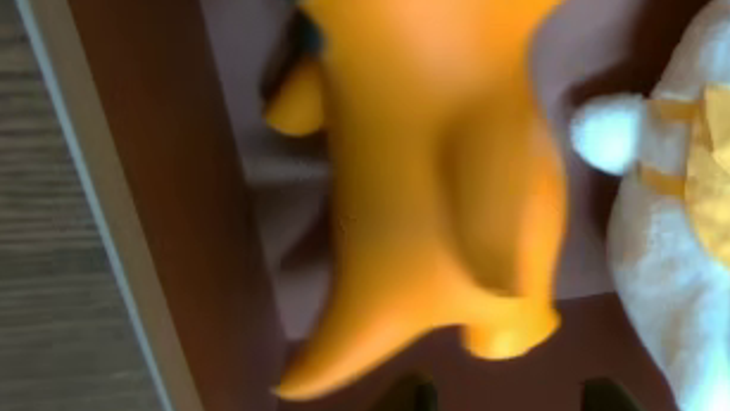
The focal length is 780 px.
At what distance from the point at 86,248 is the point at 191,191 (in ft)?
0.281

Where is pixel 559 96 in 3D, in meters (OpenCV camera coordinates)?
(0.057, -0.032, 0.220)

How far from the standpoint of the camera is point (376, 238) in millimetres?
173

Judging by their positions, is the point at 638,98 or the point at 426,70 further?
the point at 638,98

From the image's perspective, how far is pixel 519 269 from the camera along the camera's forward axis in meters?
0.164

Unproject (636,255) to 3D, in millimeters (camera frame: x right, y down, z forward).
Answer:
(68, 13, 189)

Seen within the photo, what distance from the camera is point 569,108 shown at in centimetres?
22.2

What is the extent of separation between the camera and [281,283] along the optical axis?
258 millimetres

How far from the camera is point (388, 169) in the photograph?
0.164 m

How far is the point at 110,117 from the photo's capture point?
0.140 m

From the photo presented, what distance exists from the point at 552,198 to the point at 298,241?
0.102 m

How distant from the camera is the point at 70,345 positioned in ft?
0.900

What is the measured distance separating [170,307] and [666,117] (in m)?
0.121

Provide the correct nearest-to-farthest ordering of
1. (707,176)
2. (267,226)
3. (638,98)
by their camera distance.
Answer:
(707,176), (638,98), (267,226)

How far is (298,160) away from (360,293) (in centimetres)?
6.5

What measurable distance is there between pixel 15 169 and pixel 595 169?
168mm

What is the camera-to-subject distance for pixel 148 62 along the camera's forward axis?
0.163 meters

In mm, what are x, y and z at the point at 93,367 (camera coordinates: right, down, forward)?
(-87, 52, 280)

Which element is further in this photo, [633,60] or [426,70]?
[633,60]

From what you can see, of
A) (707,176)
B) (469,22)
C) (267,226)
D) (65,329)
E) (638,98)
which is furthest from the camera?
(65,329)

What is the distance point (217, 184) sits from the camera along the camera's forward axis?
206 millimetres

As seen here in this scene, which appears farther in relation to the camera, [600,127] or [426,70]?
[600,127]

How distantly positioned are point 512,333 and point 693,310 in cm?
4.4
